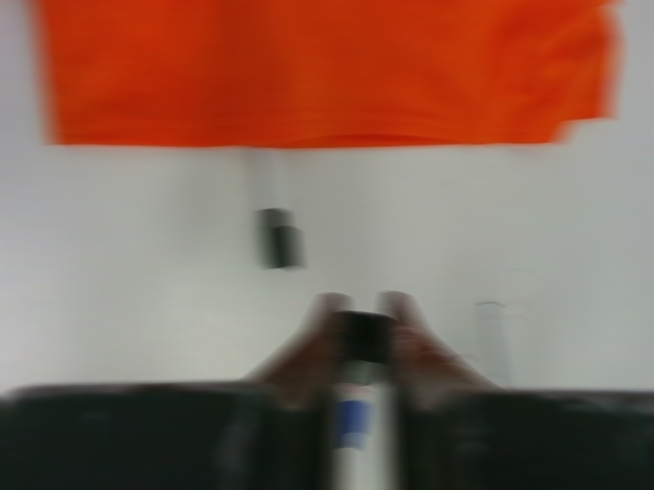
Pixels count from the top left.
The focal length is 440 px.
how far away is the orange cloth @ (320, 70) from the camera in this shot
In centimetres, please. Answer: approximately 23.5 cm
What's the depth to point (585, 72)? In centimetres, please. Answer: approximately 33.3 cm
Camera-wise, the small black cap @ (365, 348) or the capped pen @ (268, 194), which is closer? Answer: the small black cap
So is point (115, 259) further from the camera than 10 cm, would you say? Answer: yes
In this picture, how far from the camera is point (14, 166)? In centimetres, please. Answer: approximately 19.9 cm
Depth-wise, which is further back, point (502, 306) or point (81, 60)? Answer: point (502, 306)
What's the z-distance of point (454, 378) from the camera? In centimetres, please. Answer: approximately 7.7 cm
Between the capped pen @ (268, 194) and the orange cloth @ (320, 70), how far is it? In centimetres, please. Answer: approximately 7.1 cm
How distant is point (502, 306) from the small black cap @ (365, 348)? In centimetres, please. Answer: approximately 26.3 cm
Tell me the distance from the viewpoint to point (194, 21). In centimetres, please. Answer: approximately 21.2 cm
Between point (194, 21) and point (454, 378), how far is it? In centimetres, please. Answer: approximately 20.4 cm
